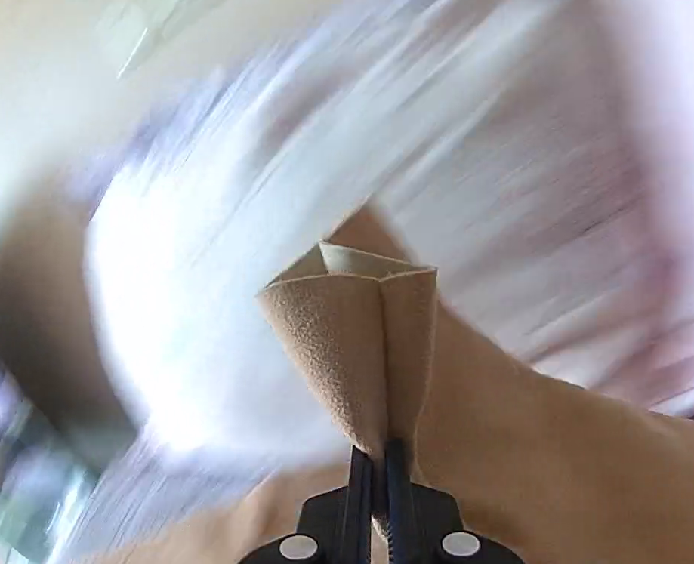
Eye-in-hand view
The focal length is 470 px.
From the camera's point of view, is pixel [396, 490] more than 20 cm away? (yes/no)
no
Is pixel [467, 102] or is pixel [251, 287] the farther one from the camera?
Probably pixel [251, 287].
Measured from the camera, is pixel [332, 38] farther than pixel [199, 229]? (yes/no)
no
